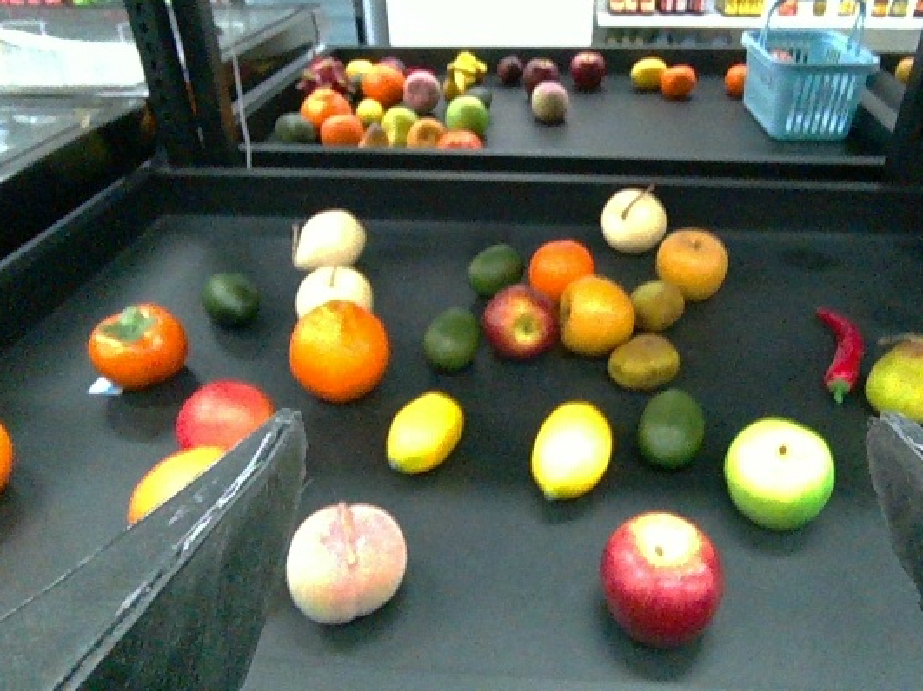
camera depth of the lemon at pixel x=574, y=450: 57.1cm
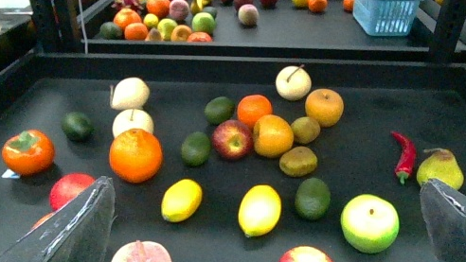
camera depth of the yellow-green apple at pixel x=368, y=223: 55.6cm
